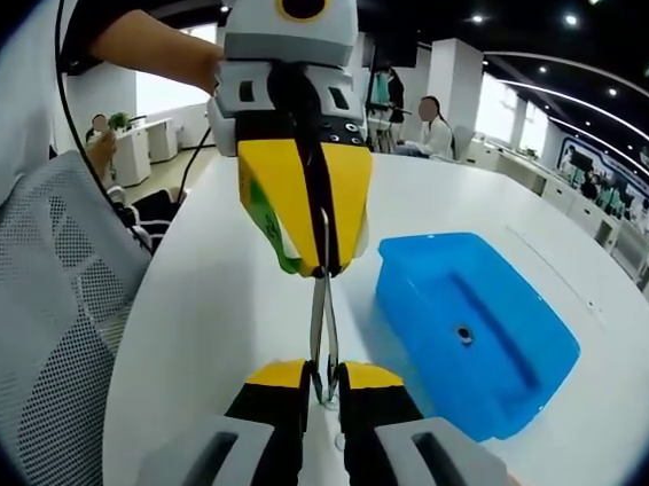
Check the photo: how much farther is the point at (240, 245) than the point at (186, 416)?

0.155 m

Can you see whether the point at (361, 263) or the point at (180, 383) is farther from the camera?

the point at (361, 263)

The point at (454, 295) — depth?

0.212 m

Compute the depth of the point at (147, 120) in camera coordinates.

3.121 m

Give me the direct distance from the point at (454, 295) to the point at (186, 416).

0.248 m

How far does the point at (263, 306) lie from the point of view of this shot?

0.189 m

